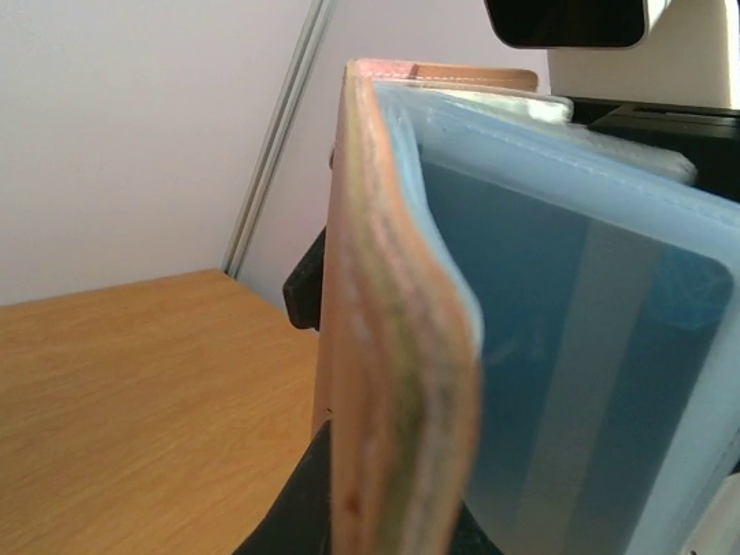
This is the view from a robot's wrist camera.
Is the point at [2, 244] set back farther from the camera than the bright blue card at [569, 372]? yes
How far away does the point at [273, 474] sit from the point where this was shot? It's roughly 60.7 cm from the lens.
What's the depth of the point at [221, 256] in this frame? 102.3 cm or so.
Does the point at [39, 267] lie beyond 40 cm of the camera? yes
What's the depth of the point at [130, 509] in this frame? The point at [130, 509] sits about 49.8 cm away.
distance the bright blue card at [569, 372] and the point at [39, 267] Roughly 76.9 cm in a straight line.
